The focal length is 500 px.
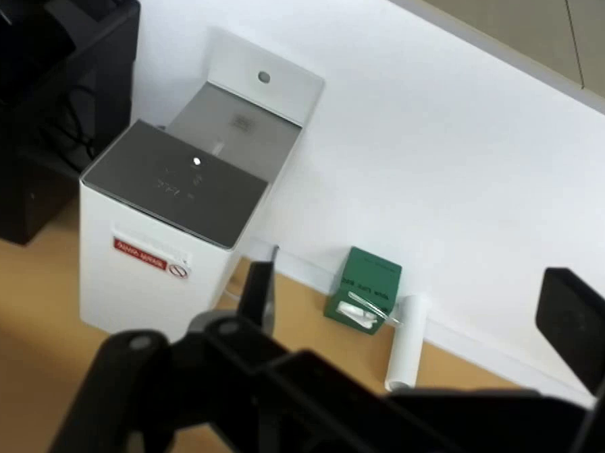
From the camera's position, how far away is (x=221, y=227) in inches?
22.86

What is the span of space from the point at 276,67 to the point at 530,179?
46.9cm

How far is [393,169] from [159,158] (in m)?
0.448

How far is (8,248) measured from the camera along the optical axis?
94.7cm

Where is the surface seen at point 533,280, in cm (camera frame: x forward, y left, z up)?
(100.6, -47.4, -11.1)

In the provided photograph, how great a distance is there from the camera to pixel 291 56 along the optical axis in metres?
0.790

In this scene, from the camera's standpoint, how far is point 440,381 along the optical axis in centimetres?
110.1

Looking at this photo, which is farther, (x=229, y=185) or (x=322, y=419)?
(x=229, y=185)

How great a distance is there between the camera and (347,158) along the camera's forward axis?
912 millimetres

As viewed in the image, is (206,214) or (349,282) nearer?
(206,214)

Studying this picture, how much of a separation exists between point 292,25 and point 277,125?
151mm

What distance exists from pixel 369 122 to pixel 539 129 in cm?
27.0

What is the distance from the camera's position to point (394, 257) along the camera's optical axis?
106.6cm

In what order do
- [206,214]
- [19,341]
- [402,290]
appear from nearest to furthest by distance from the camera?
[206,214], [19,341], [402,290]

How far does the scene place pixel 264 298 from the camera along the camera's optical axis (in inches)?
5.18

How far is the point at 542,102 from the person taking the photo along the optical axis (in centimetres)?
74.0

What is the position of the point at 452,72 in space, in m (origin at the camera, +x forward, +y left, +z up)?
(0.743, -0.227, 0.233)

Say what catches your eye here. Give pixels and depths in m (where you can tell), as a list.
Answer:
- desk (0, 311): 0.875 m
- water dispenser (173, 197)
